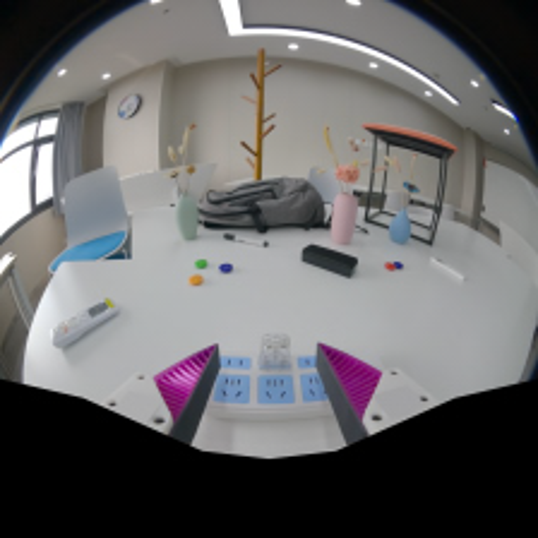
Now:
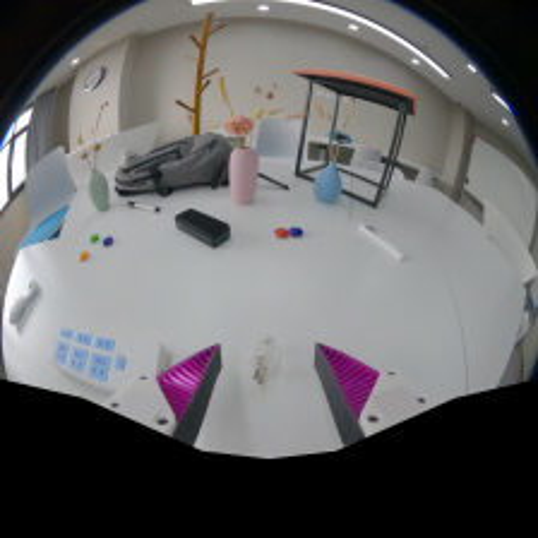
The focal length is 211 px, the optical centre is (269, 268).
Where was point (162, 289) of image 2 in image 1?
[326, 310]
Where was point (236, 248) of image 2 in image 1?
[365, 278]
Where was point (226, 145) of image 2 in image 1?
[315, 190]
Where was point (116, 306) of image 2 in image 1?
[281, 328]
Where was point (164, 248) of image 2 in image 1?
[301, 277]
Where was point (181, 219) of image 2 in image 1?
[311, 253]
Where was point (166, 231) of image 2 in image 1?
[291, 263]
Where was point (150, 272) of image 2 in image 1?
[302, 297]
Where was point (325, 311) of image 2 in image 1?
[441, 316]
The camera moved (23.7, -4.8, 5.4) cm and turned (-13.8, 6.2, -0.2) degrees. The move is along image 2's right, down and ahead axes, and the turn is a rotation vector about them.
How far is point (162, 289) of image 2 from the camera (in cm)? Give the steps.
Match in image 1: (326, 310)
Lens distortion: too large to triangulate
Estimated depth ~ 31.5 cm
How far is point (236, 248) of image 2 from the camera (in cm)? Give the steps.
Match in image 1: (365, 278)
Lens distortion: too large to triangulate
Estimated depth ~ 41.4 cm
